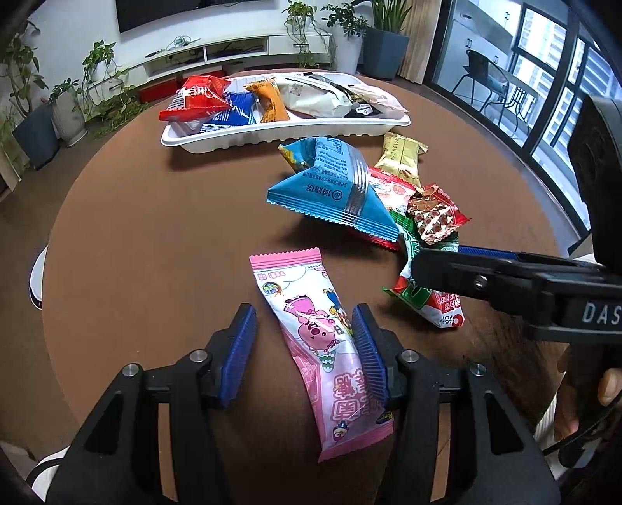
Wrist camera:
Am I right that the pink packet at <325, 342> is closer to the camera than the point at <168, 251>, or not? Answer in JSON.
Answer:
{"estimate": true}
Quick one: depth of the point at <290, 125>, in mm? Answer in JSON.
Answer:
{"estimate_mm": 190}
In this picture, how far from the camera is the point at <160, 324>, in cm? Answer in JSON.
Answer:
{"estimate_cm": 11.8}
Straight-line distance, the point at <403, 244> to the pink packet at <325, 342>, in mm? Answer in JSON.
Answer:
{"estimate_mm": 85}
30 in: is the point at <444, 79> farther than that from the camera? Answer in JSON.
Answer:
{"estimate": true}
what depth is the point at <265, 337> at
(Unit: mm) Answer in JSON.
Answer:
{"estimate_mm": 119}
